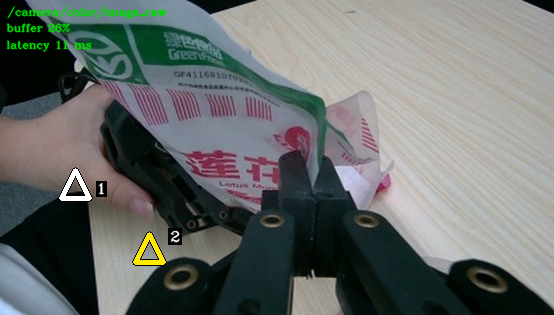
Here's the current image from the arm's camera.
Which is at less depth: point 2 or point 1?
point 1
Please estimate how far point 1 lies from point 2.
~7.5 centimeters
